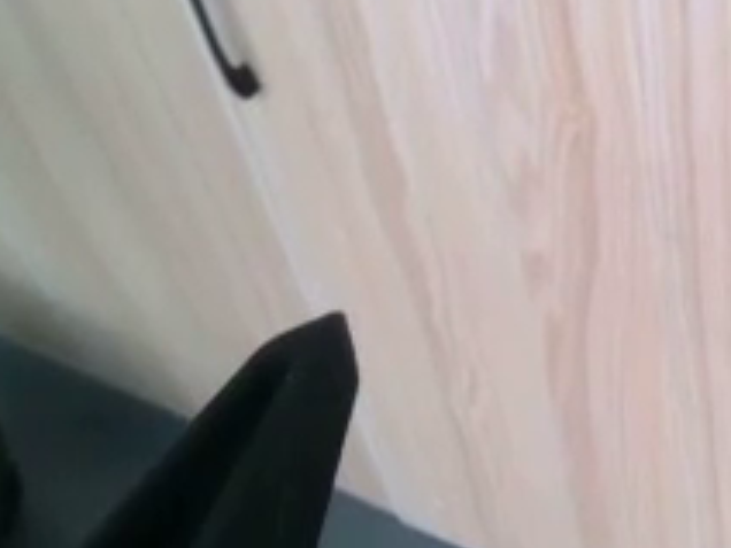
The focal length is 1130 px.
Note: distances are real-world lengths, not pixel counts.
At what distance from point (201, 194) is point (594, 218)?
0.35 meters

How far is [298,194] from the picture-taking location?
2.699 ft

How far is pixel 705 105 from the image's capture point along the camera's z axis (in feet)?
1.80

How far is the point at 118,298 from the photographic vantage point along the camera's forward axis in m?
1.13

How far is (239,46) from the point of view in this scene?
0.75 meters

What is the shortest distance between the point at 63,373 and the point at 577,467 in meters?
0.75

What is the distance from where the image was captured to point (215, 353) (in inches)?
42.85

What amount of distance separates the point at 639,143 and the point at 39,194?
0.63 meters

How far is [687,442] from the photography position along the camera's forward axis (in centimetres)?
74.3

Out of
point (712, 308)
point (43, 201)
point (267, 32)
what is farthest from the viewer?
point (43, 201)

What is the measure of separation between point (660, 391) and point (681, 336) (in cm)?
6.3

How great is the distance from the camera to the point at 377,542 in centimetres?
115.7

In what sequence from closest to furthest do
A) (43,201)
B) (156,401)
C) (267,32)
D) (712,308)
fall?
(712,308) → (267,32) → (43,201) → (156,401)

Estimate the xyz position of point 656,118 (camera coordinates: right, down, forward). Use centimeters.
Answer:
(15.0, -8.0, 57.6)

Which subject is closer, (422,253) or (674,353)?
(674,353)

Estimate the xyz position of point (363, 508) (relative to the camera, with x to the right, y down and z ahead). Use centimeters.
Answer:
(0.3, 24.3, 118.8)

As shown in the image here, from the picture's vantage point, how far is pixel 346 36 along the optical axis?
682mm

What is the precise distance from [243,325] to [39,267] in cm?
26.8

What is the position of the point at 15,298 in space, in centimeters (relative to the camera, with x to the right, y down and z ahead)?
(-34.2, 3.1, 129.3)

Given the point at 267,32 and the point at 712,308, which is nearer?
the point at 712,308

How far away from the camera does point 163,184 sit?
0.93m

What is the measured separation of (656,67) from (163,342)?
2.296 feet
